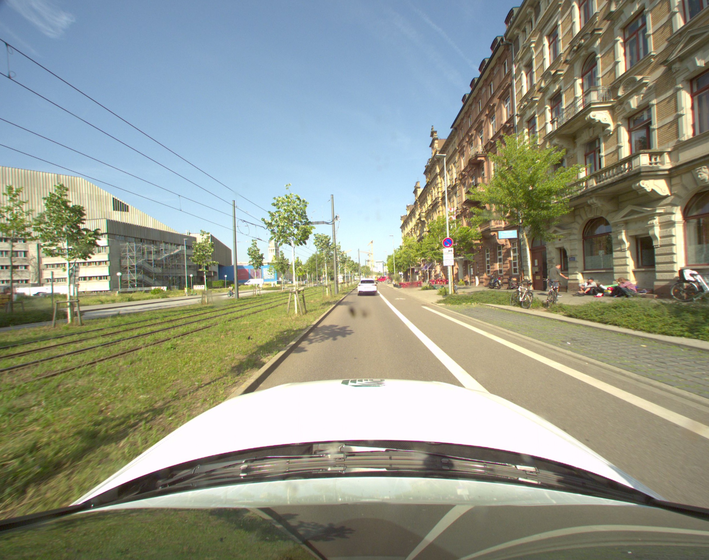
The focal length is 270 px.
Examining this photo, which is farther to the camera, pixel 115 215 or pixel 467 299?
pixel 115 215

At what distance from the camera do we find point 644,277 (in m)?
11.3

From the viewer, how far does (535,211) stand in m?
10.6

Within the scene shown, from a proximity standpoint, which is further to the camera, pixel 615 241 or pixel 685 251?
pixel 615 241

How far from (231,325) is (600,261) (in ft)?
57.8

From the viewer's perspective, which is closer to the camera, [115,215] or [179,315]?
[179,315]

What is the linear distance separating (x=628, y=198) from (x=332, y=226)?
67.8 feet

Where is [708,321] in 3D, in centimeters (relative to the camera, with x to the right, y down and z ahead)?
(699, 84, 532)

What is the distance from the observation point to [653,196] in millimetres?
10321

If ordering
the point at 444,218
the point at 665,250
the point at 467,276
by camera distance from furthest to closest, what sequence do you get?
the point at 467,276 > the point at 444,218 > the point at 665,250

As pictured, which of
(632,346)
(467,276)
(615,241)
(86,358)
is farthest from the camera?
(467,276)

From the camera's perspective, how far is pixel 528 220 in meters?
11.3

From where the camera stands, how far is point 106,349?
258 inches

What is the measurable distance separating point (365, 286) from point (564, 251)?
46.2ft

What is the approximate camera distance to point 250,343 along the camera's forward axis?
20.6ft

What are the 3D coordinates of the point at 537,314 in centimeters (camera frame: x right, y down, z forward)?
(612, 124, 913)

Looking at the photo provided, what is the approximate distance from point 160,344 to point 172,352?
122cm

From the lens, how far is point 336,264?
86.1ft

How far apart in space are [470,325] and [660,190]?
369 inches

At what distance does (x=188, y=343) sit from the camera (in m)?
6.76

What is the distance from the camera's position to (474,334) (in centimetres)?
706

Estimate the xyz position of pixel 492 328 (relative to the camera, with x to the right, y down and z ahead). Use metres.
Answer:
(3.91, 1.46, 7.83)

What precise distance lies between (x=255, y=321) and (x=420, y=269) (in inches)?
1952
